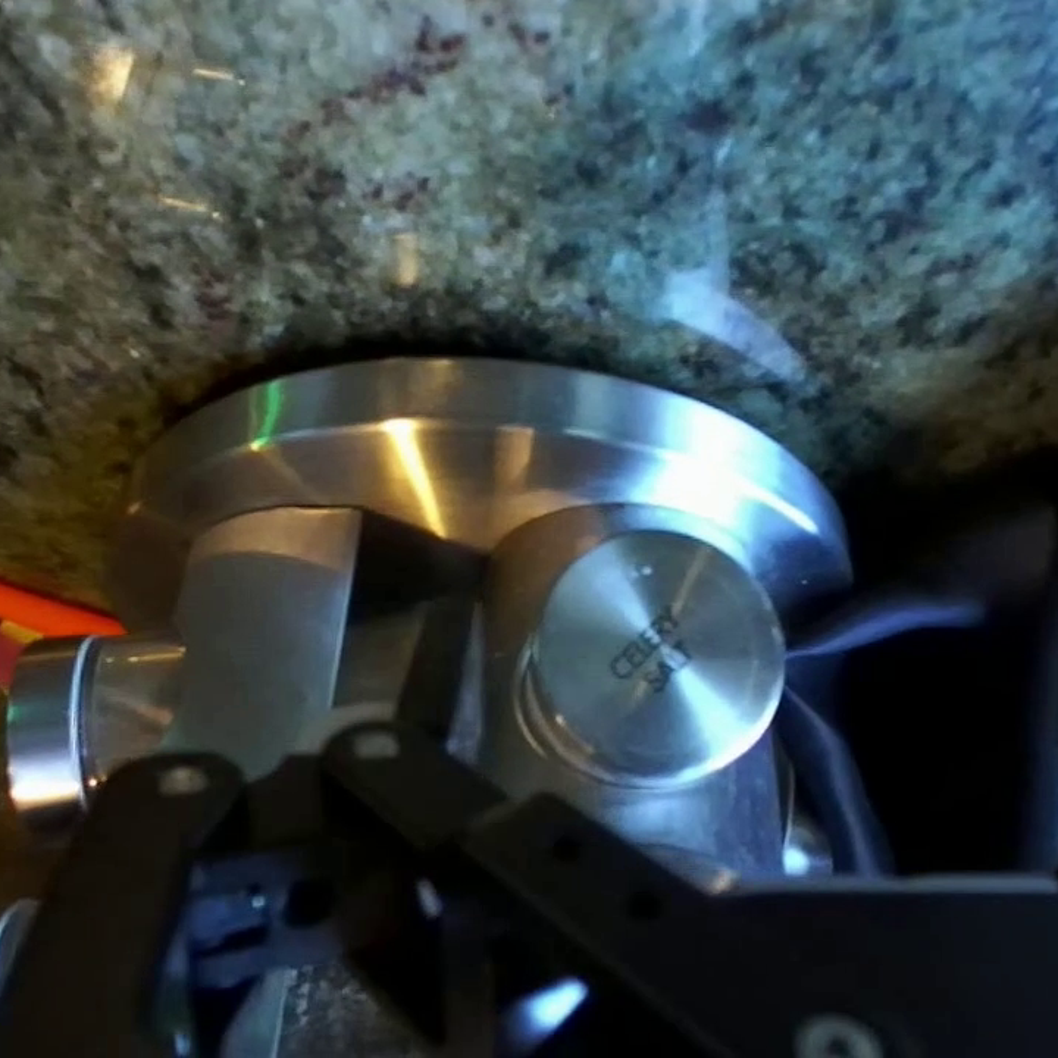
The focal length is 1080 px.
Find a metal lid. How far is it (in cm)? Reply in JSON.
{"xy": [654, 656], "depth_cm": 19.0}
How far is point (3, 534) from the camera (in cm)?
30.1
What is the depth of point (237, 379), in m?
0.241
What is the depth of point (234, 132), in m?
0.184
